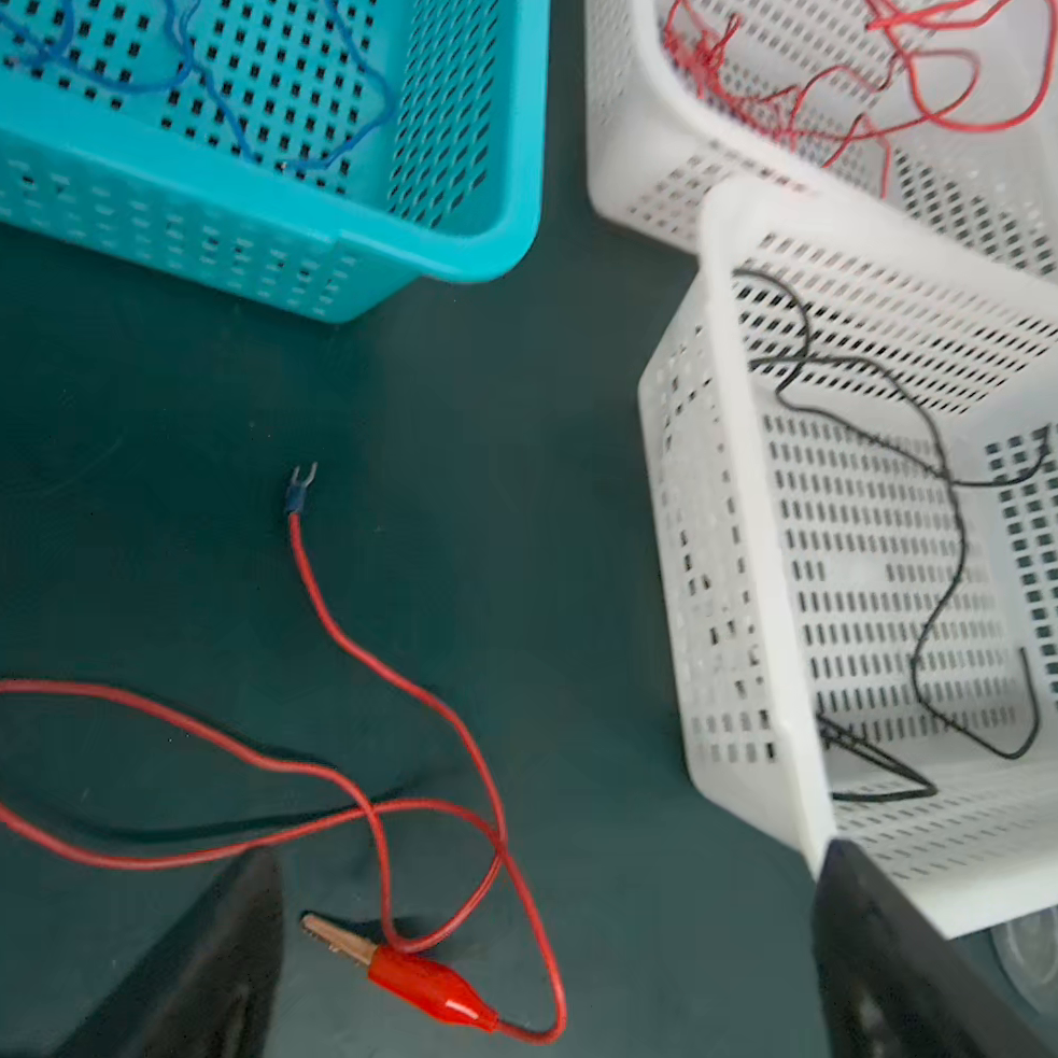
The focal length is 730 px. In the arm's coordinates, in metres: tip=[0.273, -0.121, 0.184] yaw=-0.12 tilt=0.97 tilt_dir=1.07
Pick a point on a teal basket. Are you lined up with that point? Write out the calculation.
Teal basket: at (360, 173)
Going straight down, the gripper lands at: (282, 854)
Gap right in the picture ≈ -0.001 m
Gap up in the picture ≈ 0.266 m
Picture right, in the arm's axes = (cos(yaw), sin(yaw)) = (cos(-0.12), sin(-0.12)) = (0.993, -0.120)
Picture up, in the arm's axes = (-sin(yaw), cos(yaw)) = (0.120, 0.993)
Move = gap right × picture right + gap up × picture up = -0.001 × (0.993, -0.120) + 0.266 × (0.120, 0.993) = (0.031, 0.264) m
Goal = tip + move = (0.273, -0.121) + (0.031, 0.264) = (0.304, 0.143) m
Distance to move = √(0.031² + 0.264²) = 0.266 m
Lined up (within 0.02 m)? 0.266 ≥ 0.02, so no
